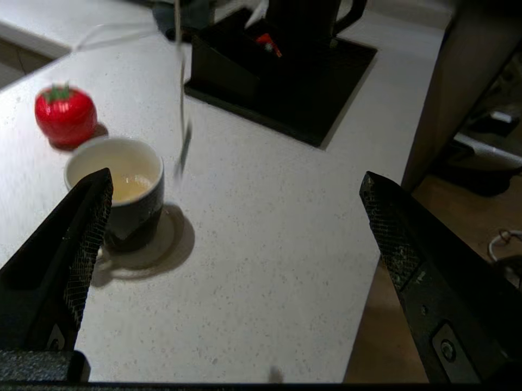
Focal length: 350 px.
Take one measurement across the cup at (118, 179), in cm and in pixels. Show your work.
Physical size ≈ 11.4 cm
Edges: (93, 140), (153, 233)
Apparent size = sqrt((153 - 93)^2 + (233 - 140)^2) = 111 px
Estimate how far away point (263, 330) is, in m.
0.34
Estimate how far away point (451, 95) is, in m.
0.87
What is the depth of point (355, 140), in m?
0.53
